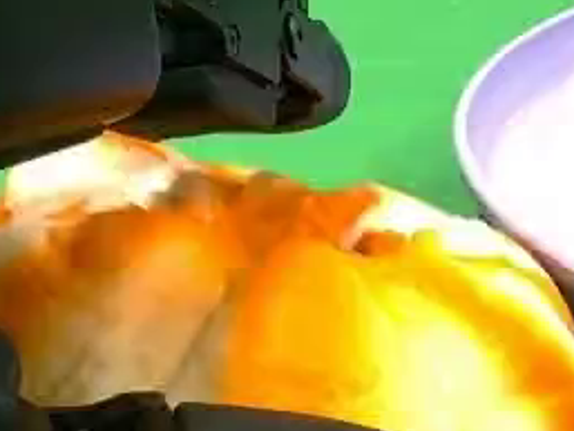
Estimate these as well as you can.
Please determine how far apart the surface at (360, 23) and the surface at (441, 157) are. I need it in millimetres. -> They're about 137 millimetres apart.
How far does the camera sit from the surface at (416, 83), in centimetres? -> About 31.3 centimetres.
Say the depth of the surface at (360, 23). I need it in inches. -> Close to 15.0 inches.
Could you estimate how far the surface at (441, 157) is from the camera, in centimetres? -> The surface at (441, 157) sits about 26.0 centimetres away.
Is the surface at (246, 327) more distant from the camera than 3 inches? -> yes
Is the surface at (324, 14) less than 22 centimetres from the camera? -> no
